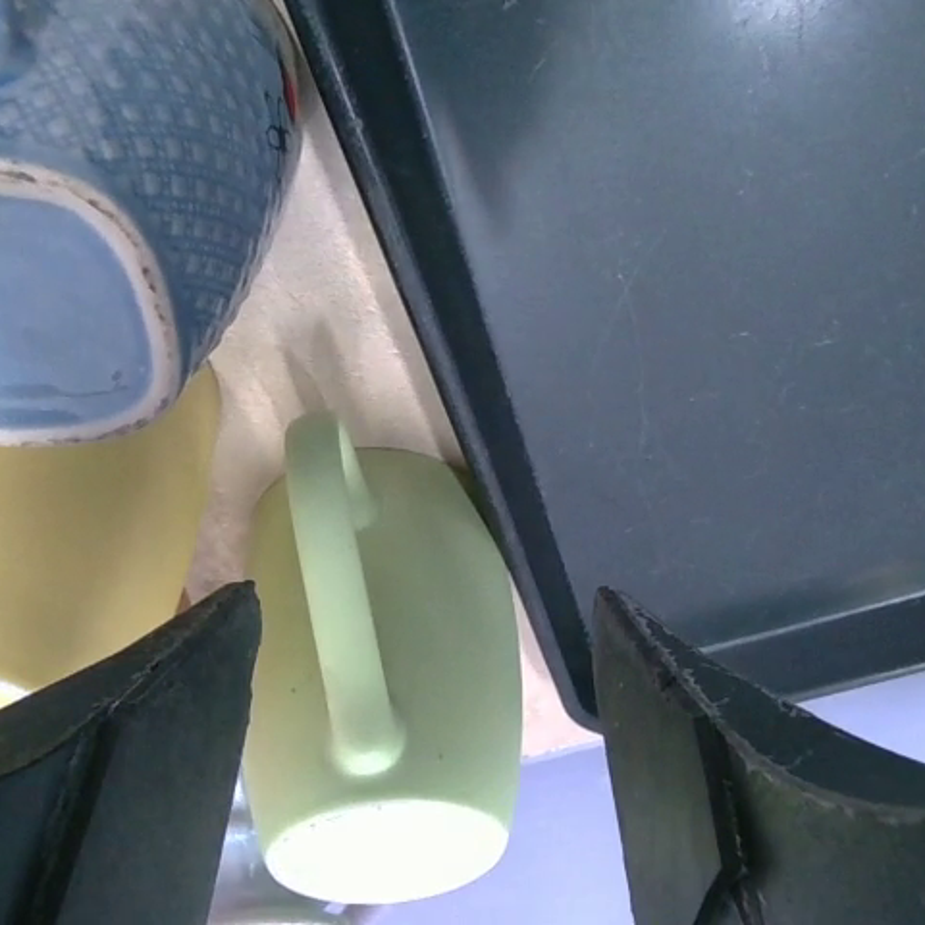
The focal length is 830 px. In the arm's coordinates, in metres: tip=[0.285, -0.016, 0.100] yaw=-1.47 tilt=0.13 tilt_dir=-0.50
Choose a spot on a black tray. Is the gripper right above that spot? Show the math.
Black tray: at (829, 261)
Where the gripper would land: (413, 324)
Error right in the picture ~ 0.110 m
Error up in the picture ~ 0.014 m
Picture right, in the arm's axes = (cos(yaw), sin(yaw)) = (cos(-1.47), sin(-1.47)) = (0.101, -0.995)
Picture up, in the arm's axes = (-sin(yaw), cos(yaw)) = (0.995, 0.101)
Move = error right * picture right + error up * picture up = 0.110 * (0.101, -0.995) + 0.014 * (0.995, 0.101) = (0.025, -0.108) m
Goal = tip + move = (0.285, -0.016) + (0.025, -0.108) = (0.310, -0.124) m
Length of the move = sqrt(0.025**2 + (-0.108)**2) = 0.111 m
Lined up (within 0.02 m)? 0.111 >= 0.02, so no
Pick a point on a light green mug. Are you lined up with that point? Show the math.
Light green mug: at (382, 752)
Where the gripper would land: (413, 324)
Error right in the picture ~ -0.010 m
Error up in the picture ~ -0.048 m
Picture right, in the arm's axes = (cos(yaw), sin(yaw)) = (cos(-1.47), sin(-1.47)) = (0.101, -0.995)
Picture up, in the arm's axes = (-sin(yaw), cos(yaw)) = (0.995, 0.101)
Move = error right * picture right + error up * picture up = -0.010 * (0.101, -0.995) + (-0.048) * (0.995, 0.101) = (-0.049, 0.005) m
Goal = tip + move = (0.285, -0.016) + (-0.049, 0.005) = (0.236, -0.011) m
Length of the move = sqrt((-0.049)**2 + 0.005**2) = 0.049 m
Lined up (within 0.02 m)? 0.049 >= 0.02, so no
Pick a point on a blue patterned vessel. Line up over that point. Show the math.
Blue patterned vessel: at (58, 158)
Where the gripper would land: (413, 324)
Error right in the picture ~ -0.040 m
Error up in the picture ~ 0.080 m
Picture right, in the arm's axes = (cos(yaw), sin(yaw)) = (cos(-1.47), sin(-1.47)) = (0.101, -0.995)
Picture up, in the arm's axes = (-sin(yaw), cos(yaw)) = (0.995, 0.101)
Move = error right * picture right + error up * picture up = -0.040 * (0.101, -0.995) + 0.080 * (0.995, 0.101) = (0.076, 0.048) m
Goal = tip + move = (0.285, -0.016) + (0.076, 0.048) = (0.361, 0.032) m
Length of the move = sqrt(0.076**2 + 0.048**2) = 0.090 m
Already lined up (within 0.02 m)? 0.090 >= 0.02, so no
